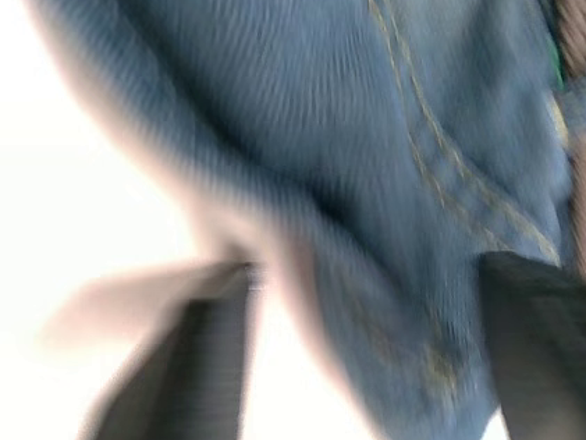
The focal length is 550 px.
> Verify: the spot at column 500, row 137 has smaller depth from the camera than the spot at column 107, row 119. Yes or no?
No.
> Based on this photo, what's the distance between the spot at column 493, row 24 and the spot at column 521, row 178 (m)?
0.036 metres.
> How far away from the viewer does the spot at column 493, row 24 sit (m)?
0.120 metres.
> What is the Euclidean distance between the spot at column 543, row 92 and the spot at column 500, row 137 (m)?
0.016 metres.
